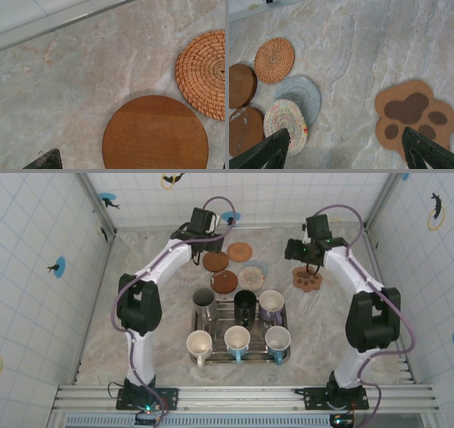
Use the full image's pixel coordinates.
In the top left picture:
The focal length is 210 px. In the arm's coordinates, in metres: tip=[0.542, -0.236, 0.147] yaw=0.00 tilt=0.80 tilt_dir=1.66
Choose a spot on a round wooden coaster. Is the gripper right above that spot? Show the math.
Round wooden coaster: at (154, 149)
Where the gripper would land: (154, 157)
Error right in the picture ≈ 0.002 m
Error up in the picture ≈ 0.008 m
Picture right, in the arm's axes = (cos(yaw), sin(yaw)) = (cos(0.00), sin(0.00)) = (1.000, 0.000)
Picture up, in the arm's axes = (-sin(yaw), cos(yaw)) = (0.000, 1.000)
Move = error right · picture right + error up · picture up = 0.002 · (1.000, 0.000) + 0.008 · (0.000, 1.000) = (0.002, 0.008) m
Goal = tip + move = (0.542, -0.236) + (0.002, 0.008) = (0.544, -0.228) m
Distance to move = √(0.002² + 0.008²) = 0.008 m
Lined up (within 0.02 m)? 0.008 < 0.02, so yes
